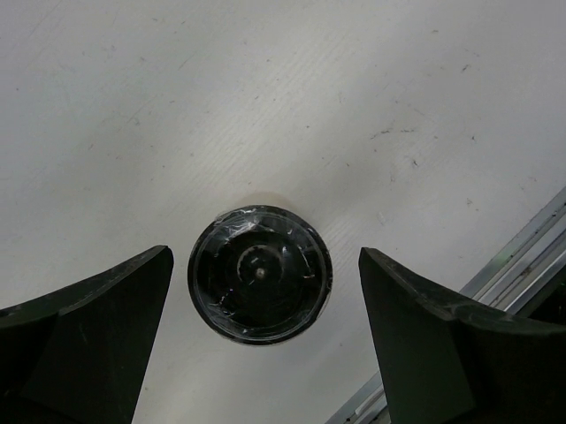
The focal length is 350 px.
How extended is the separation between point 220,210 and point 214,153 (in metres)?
0.045

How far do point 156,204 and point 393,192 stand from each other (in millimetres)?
189

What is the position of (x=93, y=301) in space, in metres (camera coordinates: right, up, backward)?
(-0.047, -0.022, -0.088)

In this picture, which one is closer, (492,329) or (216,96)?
(492,329)

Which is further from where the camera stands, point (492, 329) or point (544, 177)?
point (544, 177)

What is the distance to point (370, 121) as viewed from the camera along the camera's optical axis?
10.79 inches

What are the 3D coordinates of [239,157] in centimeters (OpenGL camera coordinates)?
(-2.9, 4.5, -27.3)

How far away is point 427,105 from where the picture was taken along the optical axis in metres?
0.274

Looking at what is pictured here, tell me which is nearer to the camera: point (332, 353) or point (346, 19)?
point (346, 19)

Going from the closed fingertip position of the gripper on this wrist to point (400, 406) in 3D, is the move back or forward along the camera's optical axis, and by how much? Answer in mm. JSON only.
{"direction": "back", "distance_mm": 48}

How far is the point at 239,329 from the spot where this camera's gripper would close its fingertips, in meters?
0.035

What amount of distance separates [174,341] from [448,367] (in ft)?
0.842

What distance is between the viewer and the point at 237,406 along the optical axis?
0.968ft

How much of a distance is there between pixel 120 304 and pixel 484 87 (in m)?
0.302

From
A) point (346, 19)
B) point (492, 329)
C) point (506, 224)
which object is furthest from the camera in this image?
point (506, 224)

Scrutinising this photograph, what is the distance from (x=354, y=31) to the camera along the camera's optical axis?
0.875 ft

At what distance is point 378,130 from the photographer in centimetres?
27.5

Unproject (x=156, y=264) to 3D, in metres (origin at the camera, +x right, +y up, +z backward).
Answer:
(-0.046, -0.019, -0.133)

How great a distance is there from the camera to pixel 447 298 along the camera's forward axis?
0.292ft

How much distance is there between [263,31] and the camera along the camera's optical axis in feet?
0.867

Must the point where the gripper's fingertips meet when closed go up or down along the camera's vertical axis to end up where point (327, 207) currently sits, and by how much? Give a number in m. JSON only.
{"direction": "up", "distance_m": 0.023}

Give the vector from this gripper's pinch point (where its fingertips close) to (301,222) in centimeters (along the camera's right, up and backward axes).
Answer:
(1.6, 1.4, -0.1)

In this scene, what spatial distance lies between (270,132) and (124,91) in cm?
11.6

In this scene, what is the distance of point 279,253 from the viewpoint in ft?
0.491

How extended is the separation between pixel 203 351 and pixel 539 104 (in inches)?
13.40

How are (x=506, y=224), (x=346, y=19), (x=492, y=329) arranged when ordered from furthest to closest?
(x=506, y=224)
(x=346, y=19)
(x=492, y=329)

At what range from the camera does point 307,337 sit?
291 mm
